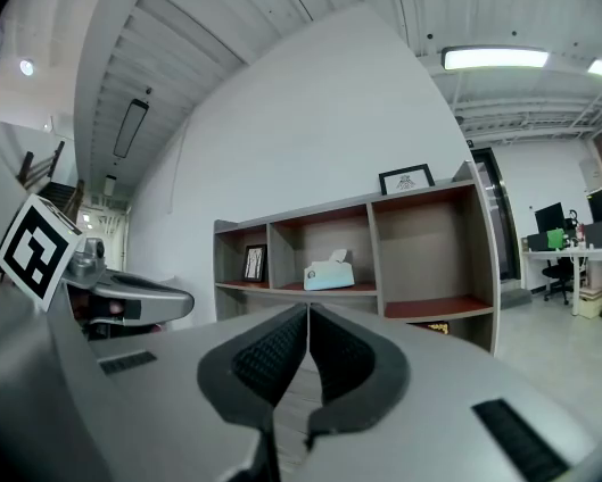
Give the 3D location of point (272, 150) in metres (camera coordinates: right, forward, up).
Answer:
(-0.136, 0.723, 0.414)

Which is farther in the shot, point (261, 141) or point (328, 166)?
point (261, 141)

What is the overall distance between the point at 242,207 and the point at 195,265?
0.543 meters

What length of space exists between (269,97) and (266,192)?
62.0 cm

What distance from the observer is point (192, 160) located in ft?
3.877

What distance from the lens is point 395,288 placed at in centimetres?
44.6

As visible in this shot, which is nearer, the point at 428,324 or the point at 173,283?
the point at 428,324

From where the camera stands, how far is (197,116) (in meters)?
1.338

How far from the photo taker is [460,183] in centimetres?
26.9

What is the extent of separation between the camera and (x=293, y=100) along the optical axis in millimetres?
692

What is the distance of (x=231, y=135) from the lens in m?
0.921

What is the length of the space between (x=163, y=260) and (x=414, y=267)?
5.919 ft

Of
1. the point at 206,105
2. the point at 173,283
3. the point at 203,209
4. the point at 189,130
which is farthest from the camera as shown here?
the point at 189,130

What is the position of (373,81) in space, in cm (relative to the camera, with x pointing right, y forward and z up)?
(29.0, 48.8, 64.4)

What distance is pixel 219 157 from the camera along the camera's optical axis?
96.3cm

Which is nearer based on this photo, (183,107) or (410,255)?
(410,255)

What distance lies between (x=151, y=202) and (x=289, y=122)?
2.099 meters

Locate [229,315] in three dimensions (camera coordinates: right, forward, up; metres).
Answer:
(-0.306, 0.692, -0.321)

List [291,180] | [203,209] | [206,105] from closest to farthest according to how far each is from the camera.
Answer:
[291,180], [203,209], [206,105]

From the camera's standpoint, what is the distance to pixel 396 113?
450 millimetres

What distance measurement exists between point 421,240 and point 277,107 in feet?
2.960

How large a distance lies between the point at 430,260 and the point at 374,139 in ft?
1.405

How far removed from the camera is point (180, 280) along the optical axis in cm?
111.4
